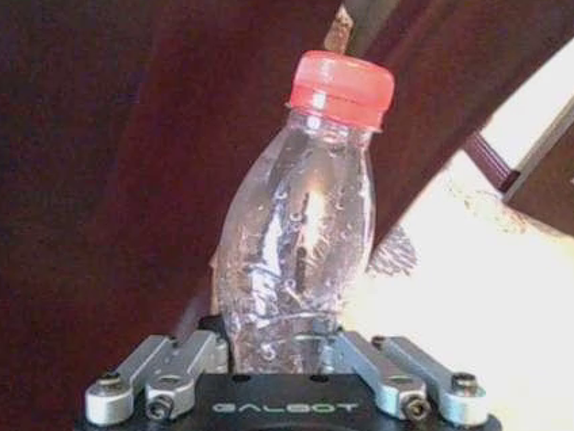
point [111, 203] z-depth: 0.69 m
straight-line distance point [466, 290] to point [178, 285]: 0.82 m
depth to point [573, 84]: 1.80 m
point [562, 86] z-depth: 1.84 m
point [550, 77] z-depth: 1.89 m
